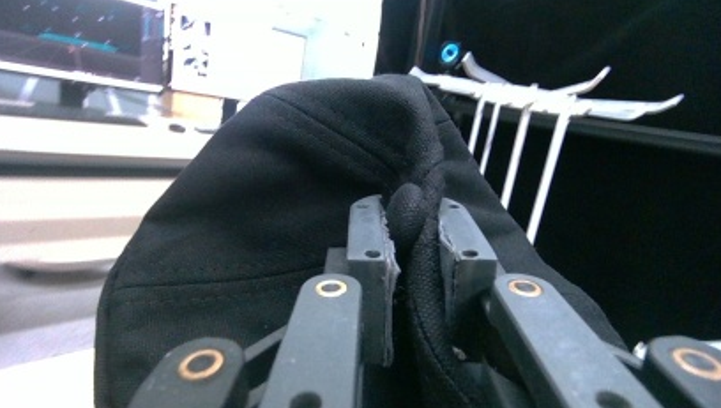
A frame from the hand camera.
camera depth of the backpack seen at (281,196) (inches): 5.7
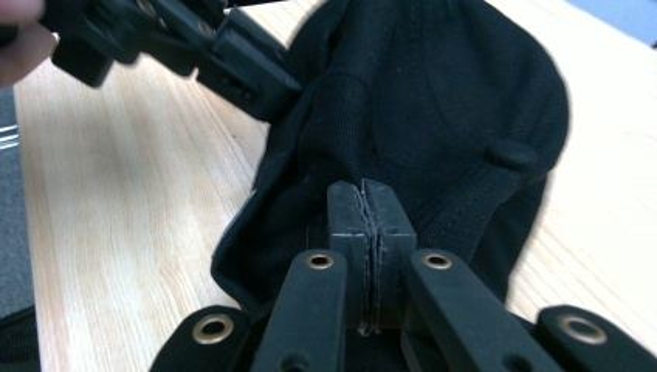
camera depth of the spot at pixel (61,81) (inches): 9.2
